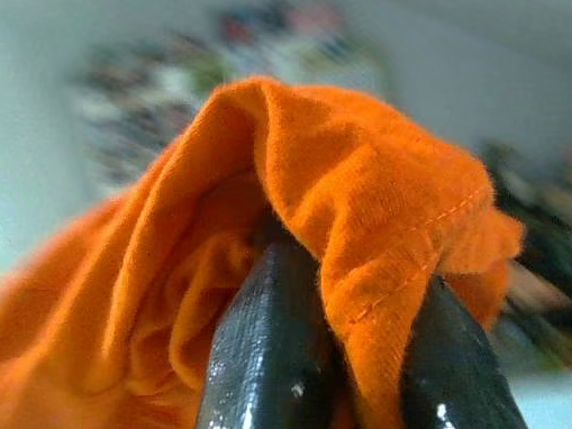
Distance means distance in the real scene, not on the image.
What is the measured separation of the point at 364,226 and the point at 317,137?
0.020m

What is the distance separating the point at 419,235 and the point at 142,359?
73 millimetres

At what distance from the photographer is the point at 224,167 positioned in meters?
0.096

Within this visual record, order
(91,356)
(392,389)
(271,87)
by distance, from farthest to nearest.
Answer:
(91,356) → (271,87) → (392,389)

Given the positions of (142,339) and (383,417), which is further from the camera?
(142,339)

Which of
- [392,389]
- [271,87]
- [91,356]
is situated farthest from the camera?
[91,356]

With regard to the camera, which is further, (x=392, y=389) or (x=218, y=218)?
(x=218, y=218)

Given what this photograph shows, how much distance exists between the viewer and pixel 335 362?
2.39 inches

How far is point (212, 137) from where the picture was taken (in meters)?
0.091

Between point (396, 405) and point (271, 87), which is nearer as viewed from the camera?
point (396, 405)

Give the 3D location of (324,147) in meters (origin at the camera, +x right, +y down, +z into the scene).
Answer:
(0.006, -0.011, 0.075)

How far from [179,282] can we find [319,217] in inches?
1.77

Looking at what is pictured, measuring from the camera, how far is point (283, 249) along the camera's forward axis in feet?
0.233

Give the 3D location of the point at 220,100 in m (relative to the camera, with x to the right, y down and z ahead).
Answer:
(-0.013, -0.022, 0.088)

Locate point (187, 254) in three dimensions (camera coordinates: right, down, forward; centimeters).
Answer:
(-2.1, 0.9, 9.9)

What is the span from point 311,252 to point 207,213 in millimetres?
39

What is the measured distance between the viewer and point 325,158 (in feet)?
0.241

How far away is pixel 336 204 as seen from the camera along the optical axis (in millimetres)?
66

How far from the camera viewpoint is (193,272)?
98 millimetres

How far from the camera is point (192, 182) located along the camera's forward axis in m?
0.096

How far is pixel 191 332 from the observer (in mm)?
99

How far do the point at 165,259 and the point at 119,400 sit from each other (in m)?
0.038
